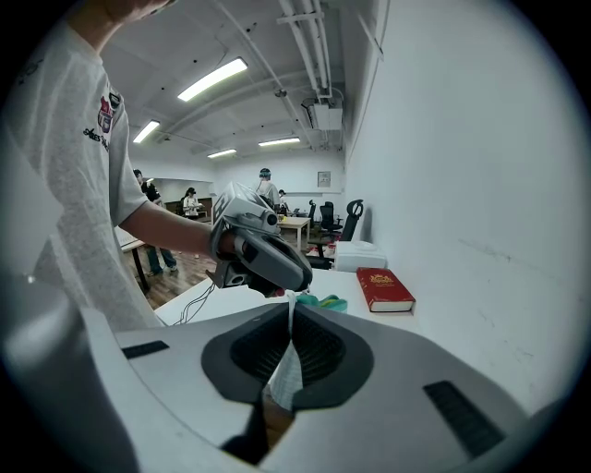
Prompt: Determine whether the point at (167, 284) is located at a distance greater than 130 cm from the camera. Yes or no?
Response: yes

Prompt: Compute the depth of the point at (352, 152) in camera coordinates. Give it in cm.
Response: 238.9 cm

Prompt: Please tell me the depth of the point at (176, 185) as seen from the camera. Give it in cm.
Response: 421.7 cm

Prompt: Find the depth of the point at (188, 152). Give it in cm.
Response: 418.7 cm

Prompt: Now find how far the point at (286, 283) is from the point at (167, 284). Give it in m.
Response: 2.981 m

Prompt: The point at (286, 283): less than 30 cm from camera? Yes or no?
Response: yes

